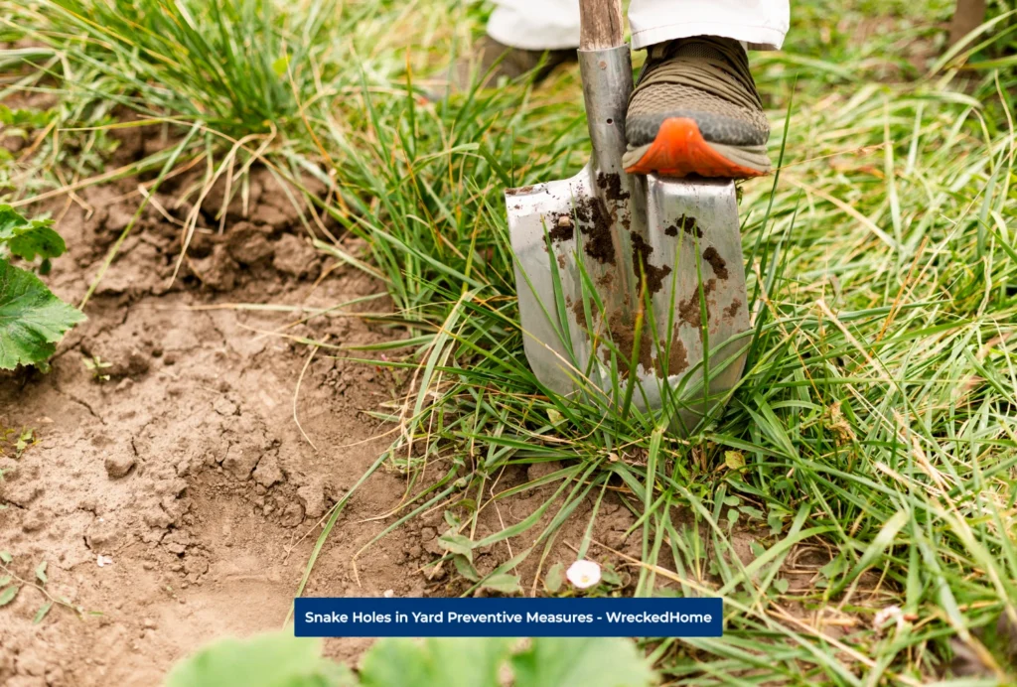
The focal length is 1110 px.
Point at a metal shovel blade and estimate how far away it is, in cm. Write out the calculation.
Pixel: (631, 271)
Edges: (582, 52), (673, 427)
Span in the image = √((673 − 582)² + (427 − 52)²) = 386 px
Real span ≈ 35.9 cm
Depth = focal length × real span ÷ span in the image = 1110 × 35.9 ÷ 386 = 103.2 cm
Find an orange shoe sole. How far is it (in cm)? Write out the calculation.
Pixel: (686, 155)
Edges: (649, 146), (764, 173)
Span in the image = √((764 − 649)² + (173 − 146)²) = 118 px
Real span ≈ 10.0 cm
Depth = focal length × real span ÷ span in the image = 1110 × 10.0 ÷ 118 = 94.1 cm
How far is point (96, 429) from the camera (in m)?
1.084
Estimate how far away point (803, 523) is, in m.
0.974
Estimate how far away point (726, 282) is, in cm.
100.1
